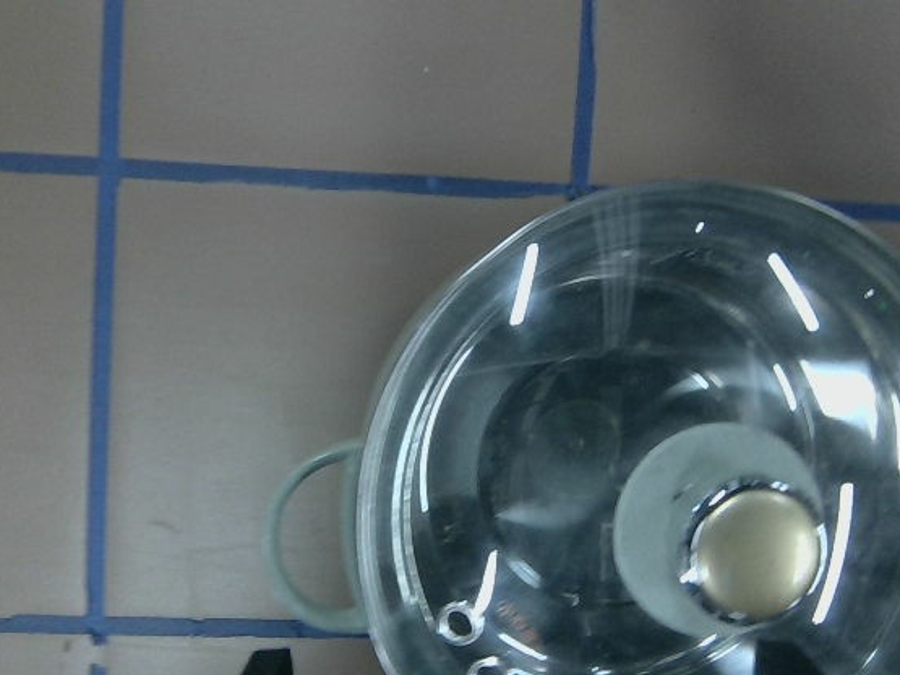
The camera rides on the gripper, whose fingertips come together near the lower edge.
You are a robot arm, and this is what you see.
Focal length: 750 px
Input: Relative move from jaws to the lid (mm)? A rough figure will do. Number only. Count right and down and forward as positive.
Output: (65, -33, 202)
